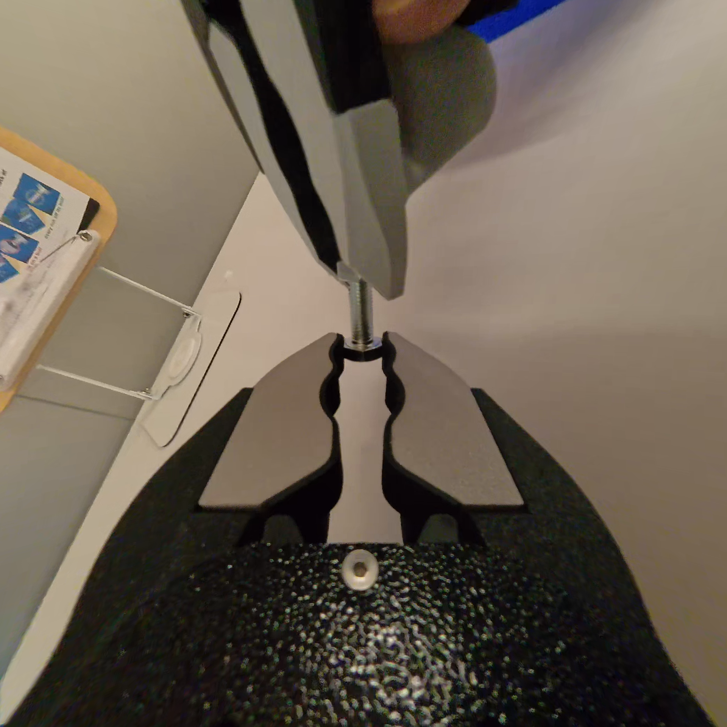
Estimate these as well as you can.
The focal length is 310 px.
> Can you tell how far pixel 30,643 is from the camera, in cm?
39.8
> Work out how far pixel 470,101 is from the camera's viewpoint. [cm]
8.5
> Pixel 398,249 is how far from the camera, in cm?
9.0
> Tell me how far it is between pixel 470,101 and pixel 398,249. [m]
0.044
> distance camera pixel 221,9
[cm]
9.1
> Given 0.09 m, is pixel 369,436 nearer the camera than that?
No.
